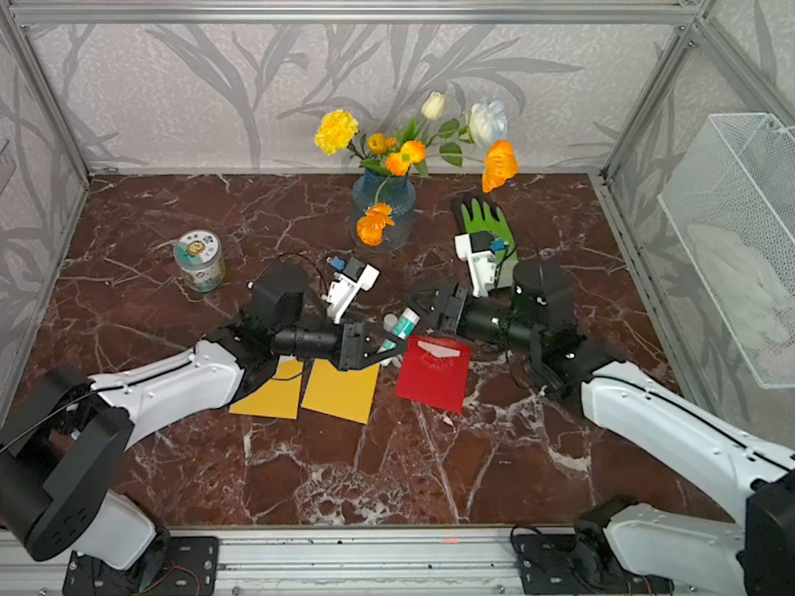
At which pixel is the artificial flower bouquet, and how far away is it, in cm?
(484, 136), 83.2 cm
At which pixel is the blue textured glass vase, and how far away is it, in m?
(397, 192), 1.014 m
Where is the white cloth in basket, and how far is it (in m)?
(741, 282), 0.783 m
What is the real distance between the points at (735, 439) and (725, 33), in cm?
74.5
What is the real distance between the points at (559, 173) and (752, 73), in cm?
41.7
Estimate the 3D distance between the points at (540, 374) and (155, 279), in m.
0.713
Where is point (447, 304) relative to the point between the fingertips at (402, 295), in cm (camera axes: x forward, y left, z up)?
-8.5, -4.5, 0.1
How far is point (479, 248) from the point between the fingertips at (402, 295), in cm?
12.7
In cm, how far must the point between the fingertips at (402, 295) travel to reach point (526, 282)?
19.9
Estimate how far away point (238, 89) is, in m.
1.111
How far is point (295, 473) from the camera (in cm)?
83.2
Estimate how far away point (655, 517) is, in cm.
60.8
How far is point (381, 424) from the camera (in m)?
0.883
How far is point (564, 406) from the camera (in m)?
0.627
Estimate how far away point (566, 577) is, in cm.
73.7
